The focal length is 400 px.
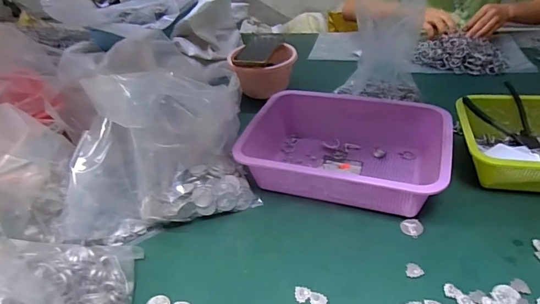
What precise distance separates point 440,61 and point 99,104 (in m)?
0.77

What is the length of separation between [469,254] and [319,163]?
0.865 ft

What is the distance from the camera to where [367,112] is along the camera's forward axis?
0.71m

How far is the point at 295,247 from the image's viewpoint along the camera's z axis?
53.8cm

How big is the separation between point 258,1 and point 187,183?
5.876 feet

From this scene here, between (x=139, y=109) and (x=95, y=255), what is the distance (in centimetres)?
20.6

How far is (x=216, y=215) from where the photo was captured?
594mm

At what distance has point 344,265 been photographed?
1.658ft

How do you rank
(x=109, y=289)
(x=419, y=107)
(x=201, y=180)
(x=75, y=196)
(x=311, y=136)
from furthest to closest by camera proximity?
(x=311, y=136)
(x=419, y=107)
(x=201, y=180)
(x=75, y=196)
(x=109, y=289)

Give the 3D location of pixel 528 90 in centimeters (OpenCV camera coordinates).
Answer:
(56.4, -13.4, 86.7)

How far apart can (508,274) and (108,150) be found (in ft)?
1.74

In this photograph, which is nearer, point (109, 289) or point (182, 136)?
point (109, 289)

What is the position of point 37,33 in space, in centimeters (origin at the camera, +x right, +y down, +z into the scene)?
(-69.3, -35.3, 118.0)

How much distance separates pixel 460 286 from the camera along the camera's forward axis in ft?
1.51

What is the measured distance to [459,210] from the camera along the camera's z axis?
55.9cm

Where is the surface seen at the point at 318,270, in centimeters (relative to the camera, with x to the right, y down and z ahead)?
(6.1, 15.0, 50.1)

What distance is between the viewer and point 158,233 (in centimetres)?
57.2

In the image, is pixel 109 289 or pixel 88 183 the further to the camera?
pixel 88 183

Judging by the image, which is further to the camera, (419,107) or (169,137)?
(419,107)

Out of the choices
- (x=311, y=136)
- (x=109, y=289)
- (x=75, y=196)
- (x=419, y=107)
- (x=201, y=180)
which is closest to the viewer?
(x=109, y=289)

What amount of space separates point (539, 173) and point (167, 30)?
0.73 m

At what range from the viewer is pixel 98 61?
2.658 feet

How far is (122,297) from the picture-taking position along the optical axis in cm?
47.3
